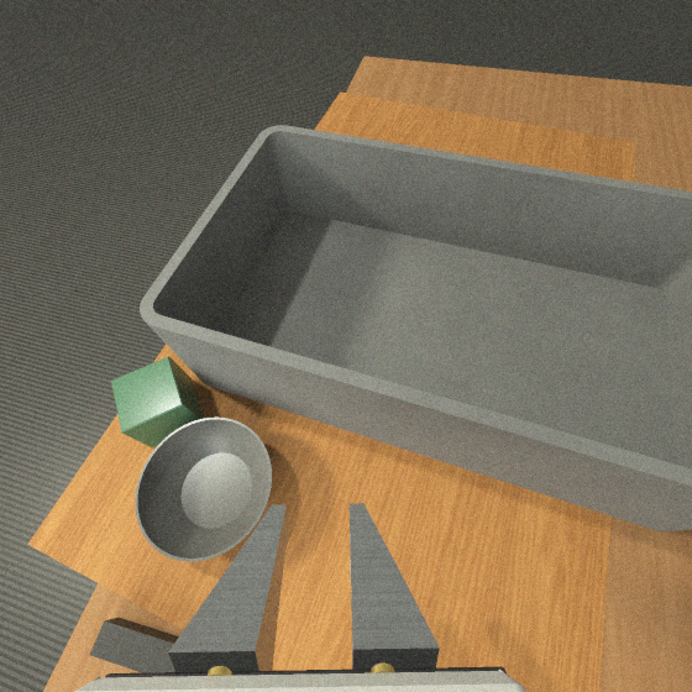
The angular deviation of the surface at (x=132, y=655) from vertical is 90°.
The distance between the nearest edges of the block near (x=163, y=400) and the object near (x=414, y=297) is 0.6 cm.
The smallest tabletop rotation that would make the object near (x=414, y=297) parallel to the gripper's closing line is 20°.
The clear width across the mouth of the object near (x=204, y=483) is 8.1 cm.
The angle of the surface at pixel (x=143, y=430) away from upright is 1°.
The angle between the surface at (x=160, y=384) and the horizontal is 0°.
